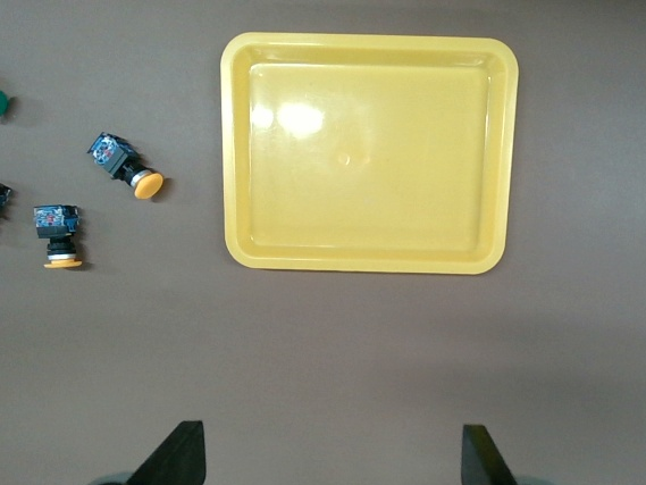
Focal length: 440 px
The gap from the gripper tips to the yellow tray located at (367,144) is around 16.7 inches.
